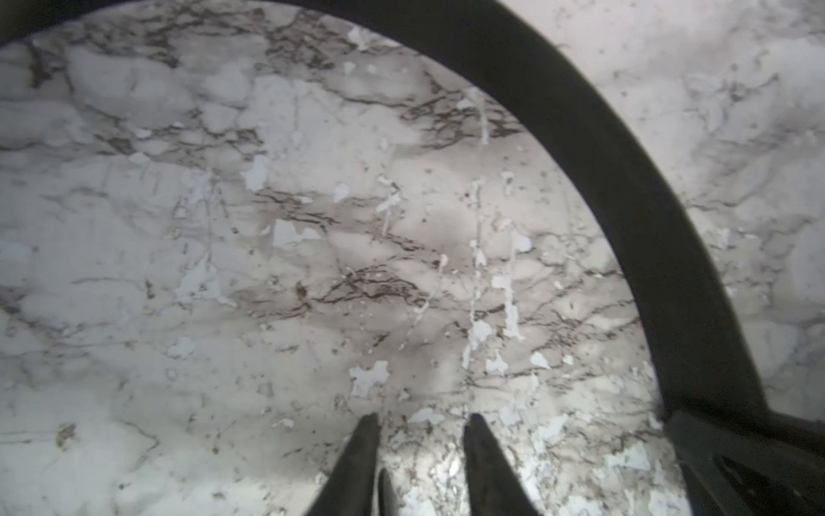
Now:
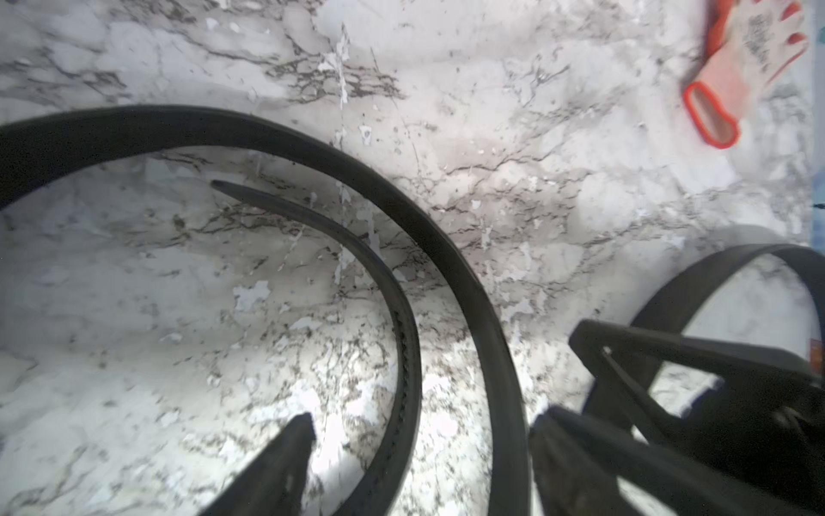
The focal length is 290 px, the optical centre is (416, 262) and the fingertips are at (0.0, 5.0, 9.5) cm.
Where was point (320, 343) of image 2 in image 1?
[441, 442]
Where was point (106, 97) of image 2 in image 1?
[244, 156]
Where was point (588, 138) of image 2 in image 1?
[806, 172]
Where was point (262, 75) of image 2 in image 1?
[397, 120]
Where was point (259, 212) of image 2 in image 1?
[384, 279]
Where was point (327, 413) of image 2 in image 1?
out of view
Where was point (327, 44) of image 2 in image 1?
[468, 78]
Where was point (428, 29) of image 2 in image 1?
[587, 47]
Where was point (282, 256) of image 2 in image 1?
[405, 332]
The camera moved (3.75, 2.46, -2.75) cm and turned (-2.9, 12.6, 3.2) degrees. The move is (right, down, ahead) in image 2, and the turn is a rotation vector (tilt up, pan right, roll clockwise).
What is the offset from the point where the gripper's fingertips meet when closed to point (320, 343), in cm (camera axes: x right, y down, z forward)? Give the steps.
Match in image 1: (441, 442)
Lens distortion: small
Without the rotation = (441, 442) rotated by (2.9, -12.6, -3.2) degrees = (387, 423)
Disparity in y = 423 - 343 = 80 px
Pixels from centre = 423 - 262 = 161 px
Depth = (focal length × move down - pixels from centre × move ahead) / disparity = (290 × 2.46 - 161 × (-2.75)) / 80 = (713.4 - (-442.75)) / 80 = 1156.15 / 80 = 14.5 cm
Right of the camera ≈ -4.8 cm
Down from the camera ≈ 3.8 cm
Offset = (right, down, depth) - fingertips = (-4.8, 3.8, 14.5) - (0.0, 5.0, 9.5) = (-4.8, -1.2, 5.0) cm
Between the fingers? no
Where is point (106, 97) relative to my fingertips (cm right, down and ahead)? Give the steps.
Match in image 1: (244, 156)
Lens distortion: small, but non-square pixels can throw off triangulation
Depth by eye ≈ 11.9 cm
Right of the camera ≈ -12.8 cm
Down from the camera ≈ -6.4 cm
Offset = (right, down, depth) - fingertips = (-12.8, -6.4, 11.9) - (0.0, 5.0, 9.5) = (-12.8, -11.4, 2.4) cm
Between the fingers? no
